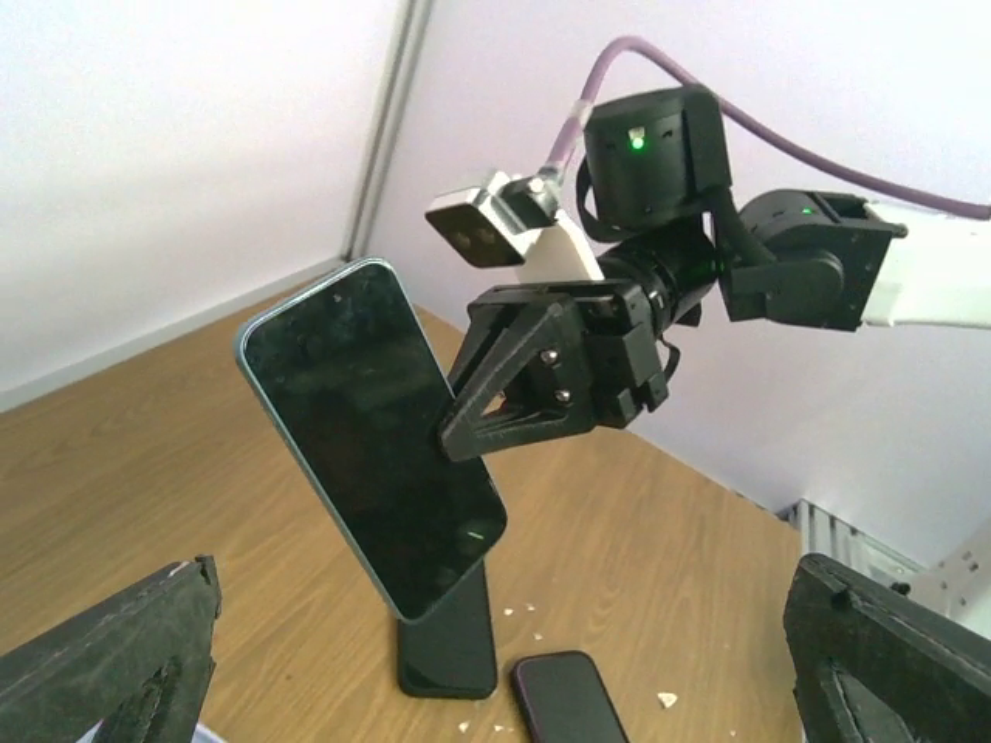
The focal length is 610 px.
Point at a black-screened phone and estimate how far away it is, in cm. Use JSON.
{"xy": [445, 657], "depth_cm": 45.2}
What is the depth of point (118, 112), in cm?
47.8
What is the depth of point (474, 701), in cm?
44.4
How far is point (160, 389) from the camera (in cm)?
56.9
